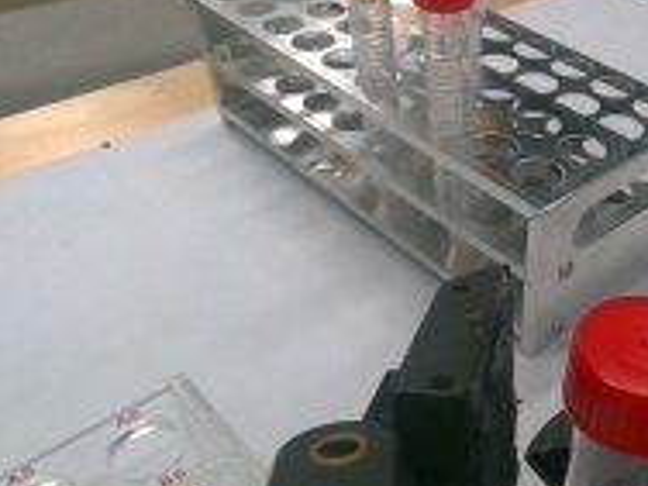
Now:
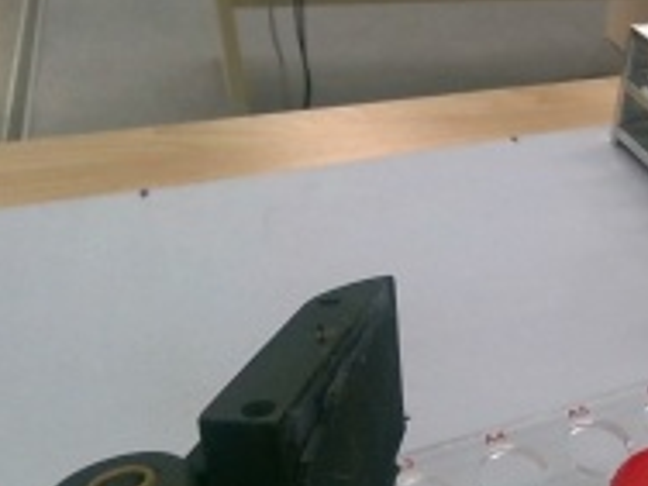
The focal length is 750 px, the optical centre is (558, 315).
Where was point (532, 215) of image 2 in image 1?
[123, 229]
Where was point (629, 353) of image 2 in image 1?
[232, 358]
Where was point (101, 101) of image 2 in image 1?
out of view
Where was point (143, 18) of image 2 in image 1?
out of view
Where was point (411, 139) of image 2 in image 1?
out of view
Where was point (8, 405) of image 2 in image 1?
out of view
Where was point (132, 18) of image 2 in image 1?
out of view
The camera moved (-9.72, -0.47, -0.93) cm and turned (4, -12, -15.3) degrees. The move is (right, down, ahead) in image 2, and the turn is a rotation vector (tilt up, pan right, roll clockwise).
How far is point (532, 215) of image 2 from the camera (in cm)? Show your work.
Match in image 1: (123, 229)
Lens distortion: small
With the camera's turn undone = (123, 229) rotated by (-4, 12, 15.3) degrees = (341, 205)
Disparity in x = 341 - 532 = -191 px
Pixels from centre = 341 - 558 = -217 px
Depth = (focal length · move right - pixels from centre · move ahead) / disparity = (750 · (-9.72) - (-217) · (-0.93)) / (-191) = (-7290 - 201.81) / (-191) = -7491.81 / (-191) = 39.2 cm
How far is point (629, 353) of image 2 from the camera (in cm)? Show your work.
Match in image 1: (232, 358)
Lens distortion: small
With the camera's turn undone = (232, 358) rotated by (-4, 12, 15.3) degrees = (397, 344)
Disparity in x = 397 - 629 = -232 px
Pixels from centre = 397 - 558 = -161 px
Depth = (focal length · move right - pixels from centre · move ahead) / disparity = (750 · (-9.72) - (-161) · (-0.93)) / (-232) = (-7290 - 149.73) / (-232) = -7439.73 / (-232) = 32.1 cm
